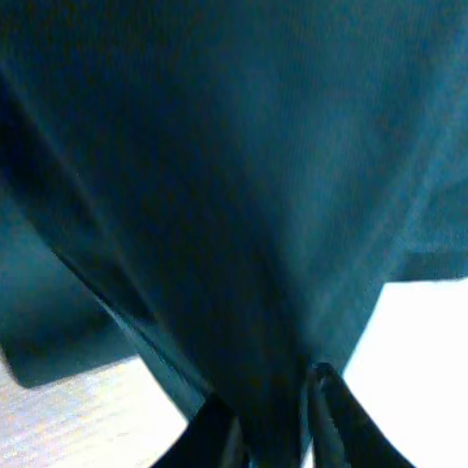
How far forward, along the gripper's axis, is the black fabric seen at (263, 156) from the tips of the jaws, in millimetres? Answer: The black fabric seen at (263, 156): 80 mm.
